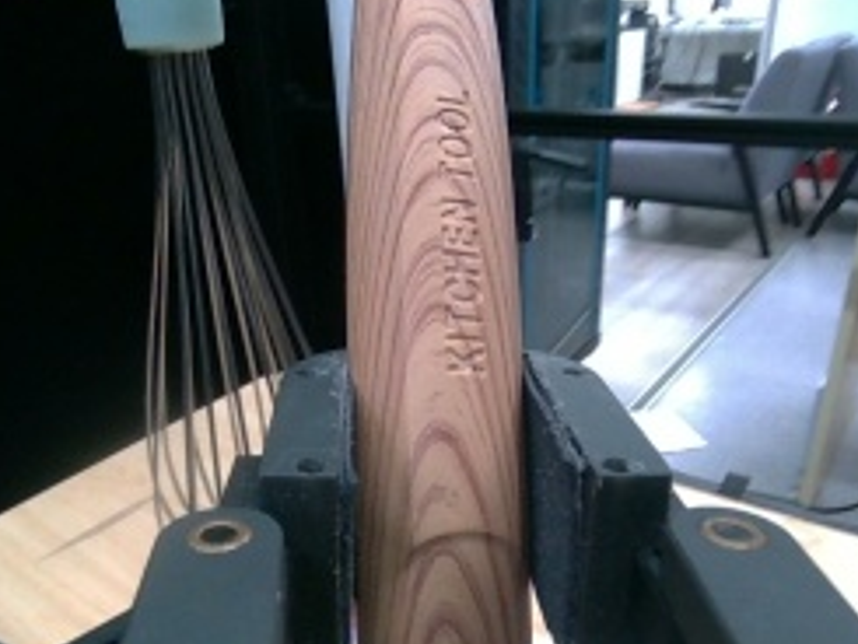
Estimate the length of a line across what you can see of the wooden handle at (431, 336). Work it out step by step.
True size ~ 2.2 cm
Edges: (348, 339), (519, 334)
Size in the image = sqrt((519 - 348)**2 + (339 - 334)**2) = 171 px
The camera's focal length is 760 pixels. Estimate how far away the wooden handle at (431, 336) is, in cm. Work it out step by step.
Depth = focal length * true size / size in the image = 760 * 2.2 / 171 = 9.8 cm
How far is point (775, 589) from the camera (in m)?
0.063
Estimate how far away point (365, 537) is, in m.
0.091
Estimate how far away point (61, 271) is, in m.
1.256
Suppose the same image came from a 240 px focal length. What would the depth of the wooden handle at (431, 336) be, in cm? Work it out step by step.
Depth = focal length * true size / size in the image = 240 * 2.2 / 171 = 3.1 cm
